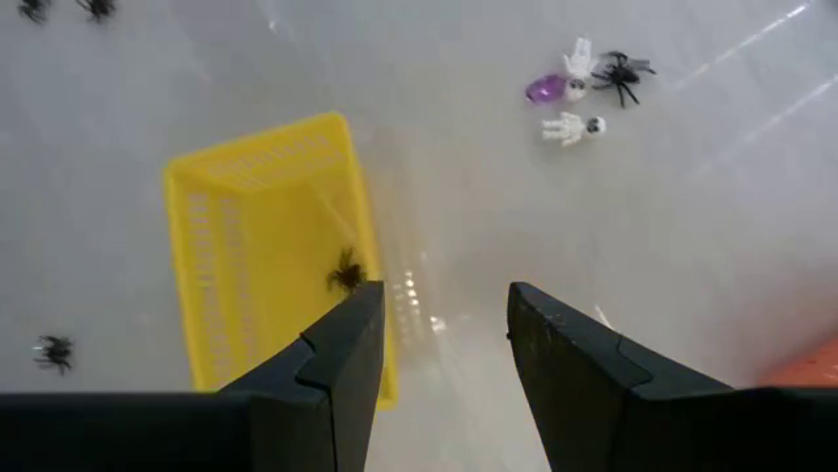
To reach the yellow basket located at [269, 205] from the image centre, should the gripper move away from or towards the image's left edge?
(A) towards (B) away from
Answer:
A
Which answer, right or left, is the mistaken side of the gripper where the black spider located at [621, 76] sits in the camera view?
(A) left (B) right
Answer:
A
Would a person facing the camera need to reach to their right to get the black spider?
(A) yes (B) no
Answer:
B
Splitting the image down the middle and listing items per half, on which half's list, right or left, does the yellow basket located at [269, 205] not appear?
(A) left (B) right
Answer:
B
